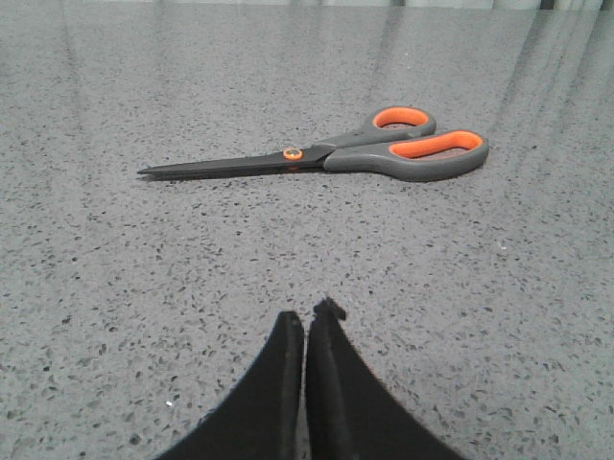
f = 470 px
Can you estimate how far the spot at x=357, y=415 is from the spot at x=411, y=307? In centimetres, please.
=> A string stretched from the spot at x=411, y=307 to the spot at x=357, y=415 would measure 11.7 cm.
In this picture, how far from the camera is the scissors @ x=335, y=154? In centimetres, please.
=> The estimated depth of the scissors @ x=335, y=154 from the camera is 26.0 cm.
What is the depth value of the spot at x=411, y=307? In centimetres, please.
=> The z-distance from the camera to the spot at x=411, y=307 is 18.3 cm.
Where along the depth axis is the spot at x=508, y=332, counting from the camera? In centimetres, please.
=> Along the camera's viewing axis, the spot at x=508, y=332 is 17.7 cm out.
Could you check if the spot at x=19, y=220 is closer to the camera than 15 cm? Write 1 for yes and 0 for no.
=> 0
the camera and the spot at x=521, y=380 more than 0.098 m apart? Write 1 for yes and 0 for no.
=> 1
